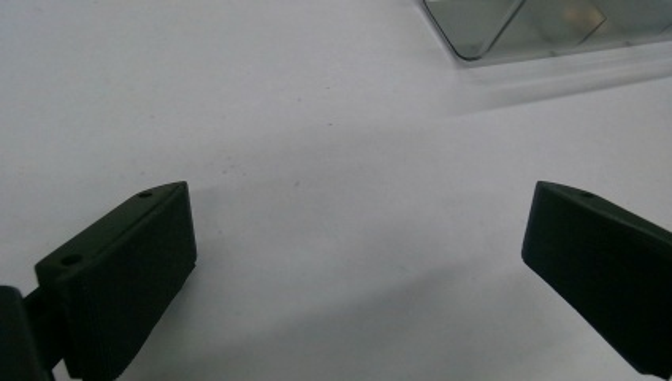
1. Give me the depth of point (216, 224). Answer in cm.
About 10.8 centimeters from the camera.
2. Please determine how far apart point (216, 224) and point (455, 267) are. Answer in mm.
I'd say 80 millimeters.
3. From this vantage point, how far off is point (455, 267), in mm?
Looks like 115 millimeters.
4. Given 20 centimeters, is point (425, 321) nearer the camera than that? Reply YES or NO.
YES
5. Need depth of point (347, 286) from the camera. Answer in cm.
It's roughly 10.6 centimeters from the lens.
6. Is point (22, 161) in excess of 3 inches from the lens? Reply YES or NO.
YES
